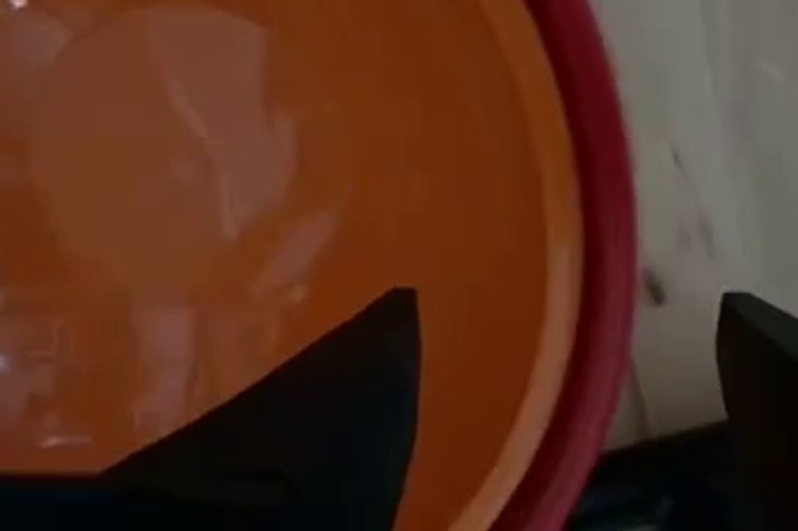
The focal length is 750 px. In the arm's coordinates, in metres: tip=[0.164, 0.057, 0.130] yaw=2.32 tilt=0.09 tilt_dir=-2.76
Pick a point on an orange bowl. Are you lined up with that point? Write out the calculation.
Orange bowl: pixel (165, 115)
Spot straight below the gripper: (551, 235)
Offset right in the image: about -0.101 m
Offset up in the image: about 0.010 m
Image right, in the arm's axes = (cos(yaw), sin(yaw)) = (cos(2.32), sin(2.32)) = (-0.681, 0.732)
Image up, in the arm's axes = (-sin(yaw), cos(yaw)) = (-0.732, -0.681)
Move = offset right * image right + offset up * image up = -0.101 * (-0.681, 0.732) + 0.010 * (-0.732, -0.681) = (0.061, -0.081) m
Goal = tip + move = (0.164, 0.057) + (0.061, -0.081) = (0.225, -0.024) m
Length of the move = sqrt(0.061^2 + (-0.081)^2) = 0.101 m
Lined up (within 0.02 m)? 0.101 >= 0.02, so no
